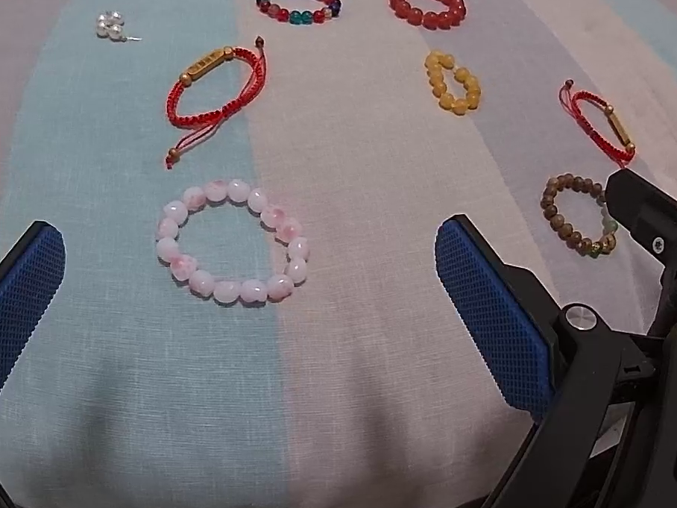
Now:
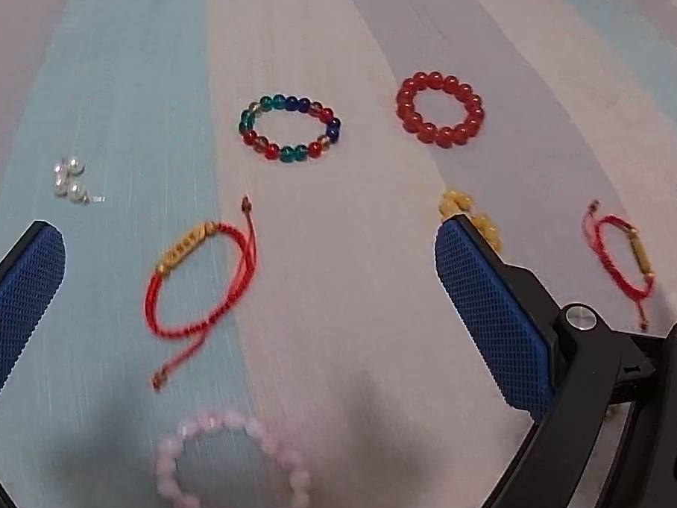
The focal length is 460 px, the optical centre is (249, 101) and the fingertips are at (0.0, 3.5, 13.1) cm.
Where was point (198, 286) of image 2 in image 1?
[215, 91]
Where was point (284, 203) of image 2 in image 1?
[291, 45]
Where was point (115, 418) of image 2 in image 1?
[126, 193]
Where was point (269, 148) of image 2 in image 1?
[281, 12]
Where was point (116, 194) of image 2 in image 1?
[149, 39]
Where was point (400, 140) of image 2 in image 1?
[392, 21]
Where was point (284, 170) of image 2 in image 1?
[293, 27]
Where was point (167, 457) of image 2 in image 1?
[171, 220]
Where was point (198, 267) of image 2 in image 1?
[216, 79]
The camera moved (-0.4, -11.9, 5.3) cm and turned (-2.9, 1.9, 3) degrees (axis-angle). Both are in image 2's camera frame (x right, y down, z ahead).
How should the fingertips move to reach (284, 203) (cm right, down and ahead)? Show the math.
Match in image 1: (291, 45)
Lens distortion: small
Without the rotation = (291, 45) rotated by (2.9, -1.9, -3) degrees = (272, 20)
Parallax in y = 20 − 203 = -183 px
Pixels from centre = 20 − 101 = -81 px
Depth = (focal length × move down − pixels from centre × move ahead) / parallax = (460 × (-11.9) − (-81) × 5.3) / (-183) = (-5474 − (-429.3)) / (-183) = -5044.7 / (-183) = 27.6 cm
Right of the camera = (x − centre x) × depth / focal length = (284 − 249) × 27.6 / 460 = 2.1 cm
Down from the camera = (y − centre y) × depth / focal length = (203 − 101) × 27.6 / 460 = 6.1 cm
From the fingertips = (right, down, depth) − fingertips = (2.1, 6.1, 27.6) − (0.0, 3.5, 13.1) = (2.1, 2.6, 14.5) cm
Between the fingers? no
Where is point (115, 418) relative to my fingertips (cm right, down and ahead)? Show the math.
Match in image 1: (126, 193)
Lens distortion: too large to triangulate
Depth ≈ 18.1 cm
Right of the camera ≈ -6.6 cm
Down from the camera ≈ 15.8 cm
From the fingertips = (right, down, depth) − fingertips = (-6.6, 15.8, 18.1) − (0.0, 3.5, 13.1) = (-6.6, 12.3, 5.0) cm
Between the fingers? no
